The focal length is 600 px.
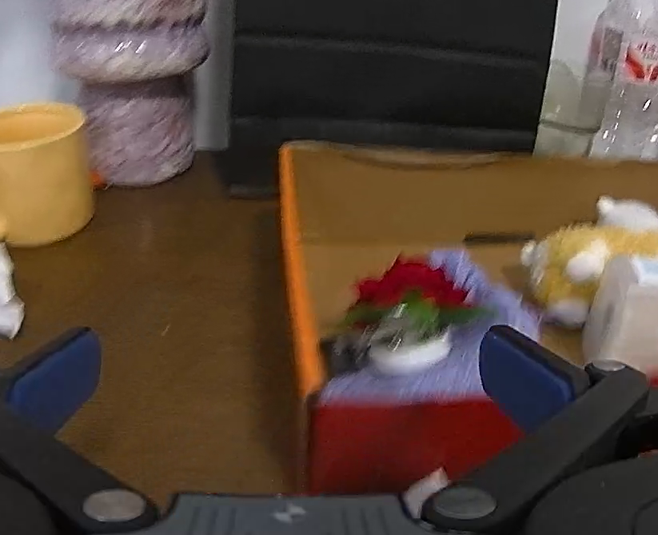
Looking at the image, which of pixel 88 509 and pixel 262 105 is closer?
pixel 88 509

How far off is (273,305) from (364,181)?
0.106 meters

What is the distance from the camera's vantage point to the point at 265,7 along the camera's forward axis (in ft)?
1.349

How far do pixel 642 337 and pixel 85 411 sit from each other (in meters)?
0.283

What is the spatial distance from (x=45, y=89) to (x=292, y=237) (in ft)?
1.325

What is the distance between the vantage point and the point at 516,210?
1.396 feet

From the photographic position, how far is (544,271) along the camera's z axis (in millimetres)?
346

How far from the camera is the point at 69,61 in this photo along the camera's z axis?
0.409 m

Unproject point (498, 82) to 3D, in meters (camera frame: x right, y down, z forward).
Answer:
(0.138, -0.145, 0.450)

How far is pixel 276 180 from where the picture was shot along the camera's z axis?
0.473m

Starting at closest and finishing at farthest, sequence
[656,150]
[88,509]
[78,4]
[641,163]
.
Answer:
[88,509] < [78,4] < [641,163] < [656,150]

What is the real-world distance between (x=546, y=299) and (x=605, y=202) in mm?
106

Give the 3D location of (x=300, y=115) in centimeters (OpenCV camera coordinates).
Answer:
(-2.2, -11.8, 45.6)

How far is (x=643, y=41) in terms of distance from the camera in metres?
0.500

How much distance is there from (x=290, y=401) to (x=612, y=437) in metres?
0.221

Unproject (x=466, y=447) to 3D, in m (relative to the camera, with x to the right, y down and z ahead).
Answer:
(0.051, 0.068, 0.213)

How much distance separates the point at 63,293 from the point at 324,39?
0.863ft

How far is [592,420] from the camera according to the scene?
3.25 inches

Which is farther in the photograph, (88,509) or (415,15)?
(415,15)

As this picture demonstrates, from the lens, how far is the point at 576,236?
0.341 metres

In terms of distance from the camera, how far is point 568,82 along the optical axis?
22.03 inches

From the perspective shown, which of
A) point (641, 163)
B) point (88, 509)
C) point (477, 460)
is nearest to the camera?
point (88, 509)

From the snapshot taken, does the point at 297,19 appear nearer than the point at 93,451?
No
